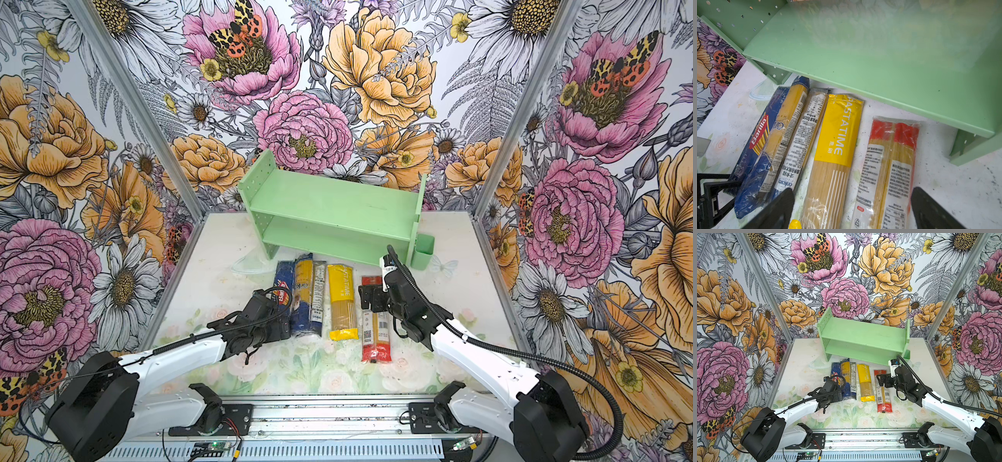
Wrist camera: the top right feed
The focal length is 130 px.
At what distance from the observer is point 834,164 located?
0.752 feet

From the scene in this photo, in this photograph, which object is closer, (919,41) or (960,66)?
(960,66)

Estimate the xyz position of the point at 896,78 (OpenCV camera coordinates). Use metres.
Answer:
(0.057, -0.039, 0.155)

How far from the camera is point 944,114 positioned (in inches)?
4.71

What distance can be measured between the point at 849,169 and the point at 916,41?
8.45 inches

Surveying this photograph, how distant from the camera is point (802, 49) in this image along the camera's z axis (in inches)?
9.86

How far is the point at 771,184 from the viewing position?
0.834 ft

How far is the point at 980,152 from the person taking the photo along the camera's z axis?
0.126 meters

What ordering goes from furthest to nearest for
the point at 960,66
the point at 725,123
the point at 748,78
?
the point at 748,78 → the point at 725,123 → the point at 960,66

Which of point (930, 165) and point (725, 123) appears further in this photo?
point (725, 123)

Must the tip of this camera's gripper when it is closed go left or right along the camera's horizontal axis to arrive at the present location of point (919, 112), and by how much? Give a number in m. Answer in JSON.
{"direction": "right", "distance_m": 0.071}

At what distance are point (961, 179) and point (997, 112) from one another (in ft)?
0.438

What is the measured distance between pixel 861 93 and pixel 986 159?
217 mm

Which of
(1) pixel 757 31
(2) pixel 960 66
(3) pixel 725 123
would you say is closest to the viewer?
(2) pixel 960 66

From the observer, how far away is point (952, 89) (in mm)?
128

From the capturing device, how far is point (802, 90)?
32.0cm

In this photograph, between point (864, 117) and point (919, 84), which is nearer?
point (919, 84)

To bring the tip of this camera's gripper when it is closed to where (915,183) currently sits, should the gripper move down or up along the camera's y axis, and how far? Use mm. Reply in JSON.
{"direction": "down", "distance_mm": 52}

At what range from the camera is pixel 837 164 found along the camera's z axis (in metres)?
0.229

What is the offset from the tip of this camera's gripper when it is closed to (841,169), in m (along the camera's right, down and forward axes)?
(-0.016, 0.038, 0.134)

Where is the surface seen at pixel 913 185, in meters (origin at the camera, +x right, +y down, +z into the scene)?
(0.106, 0.110, 0.204)

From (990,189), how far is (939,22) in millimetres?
230

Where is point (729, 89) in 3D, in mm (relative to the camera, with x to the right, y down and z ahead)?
(-489, -95, 546)

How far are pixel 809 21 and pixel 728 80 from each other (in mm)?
575

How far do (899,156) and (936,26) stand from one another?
176mm

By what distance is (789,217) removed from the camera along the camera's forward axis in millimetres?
84

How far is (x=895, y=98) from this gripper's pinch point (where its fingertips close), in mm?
102
